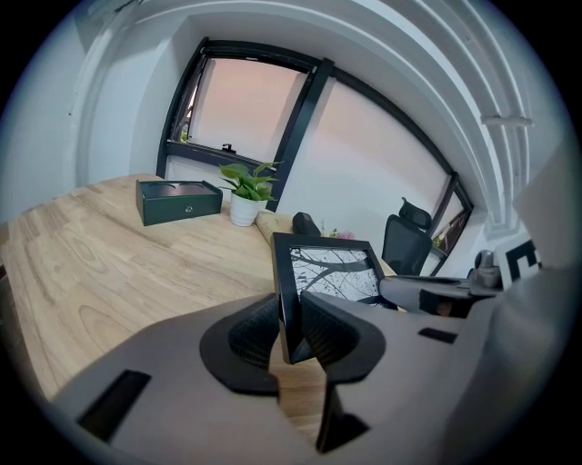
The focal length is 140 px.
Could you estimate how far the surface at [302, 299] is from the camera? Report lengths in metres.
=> about 0.099m
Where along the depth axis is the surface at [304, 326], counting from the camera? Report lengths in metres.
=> about 0.096m
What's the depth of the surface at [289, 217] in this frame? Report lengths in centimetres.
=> about 51.6cm
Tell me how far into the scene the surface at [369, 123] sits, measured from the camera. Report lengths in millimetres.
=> about 775mm
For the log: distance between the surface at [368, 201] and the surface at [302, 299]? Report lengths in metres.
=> about 1.164m
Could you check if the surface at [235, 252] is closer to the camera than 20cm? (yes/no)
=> no
